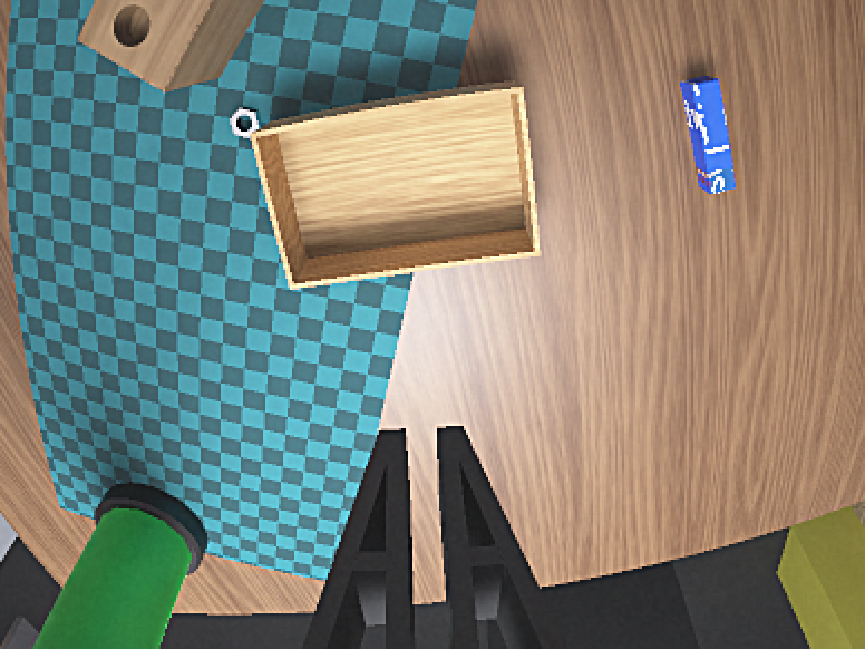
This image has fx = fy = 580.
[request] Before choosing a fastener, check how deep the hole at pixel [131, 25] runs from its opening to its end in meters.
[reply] 0.013
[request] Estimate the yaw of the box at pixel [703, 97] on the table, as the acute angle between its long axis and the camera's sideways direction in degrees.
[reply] 72
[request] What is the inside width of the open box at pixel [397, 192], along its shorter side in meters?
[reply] 0.069
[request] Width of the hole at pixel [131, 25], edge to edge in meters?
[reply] 0.017
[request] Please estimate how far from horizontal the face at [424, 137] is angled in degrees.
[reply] 0
